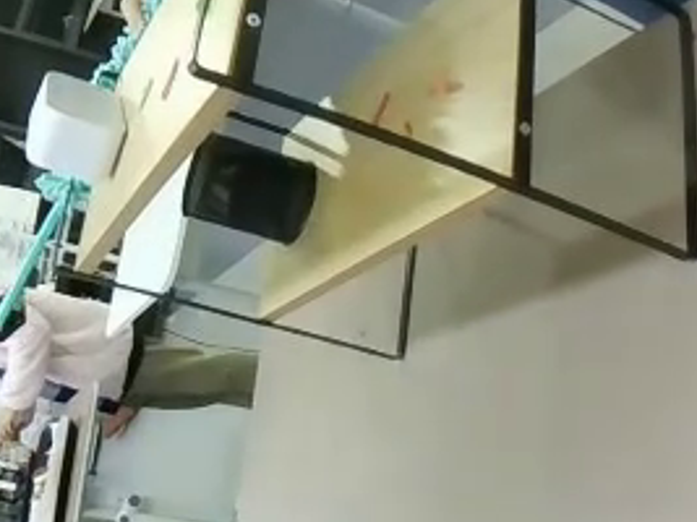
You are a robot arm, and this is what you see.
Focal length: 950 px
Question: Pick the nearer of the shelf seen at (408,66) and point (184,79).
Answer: point (184,79)

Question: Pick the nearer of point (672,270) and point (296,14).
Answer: point (672,270)

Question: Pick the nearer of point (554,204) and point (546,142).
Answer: point (554,204)

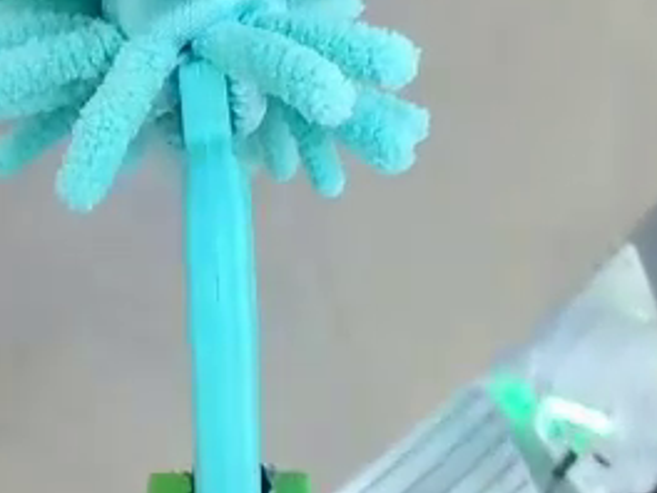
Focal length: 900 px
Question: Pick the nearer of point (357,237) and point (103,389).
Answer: point (103,389)

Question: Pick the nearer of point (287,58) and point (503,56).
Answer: point (287,58)

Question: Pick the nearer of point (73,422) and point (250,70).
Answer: point (250,70)

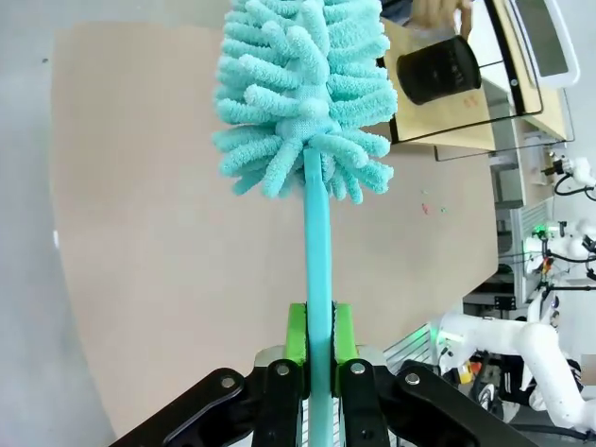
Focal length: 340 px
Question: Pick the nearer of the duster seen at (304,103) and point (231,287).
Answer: the duster seen at (304,103)

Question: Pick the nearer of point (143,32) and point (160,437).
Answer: point (160,437)

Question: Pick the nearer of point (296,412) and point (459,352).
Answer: point (296,412)

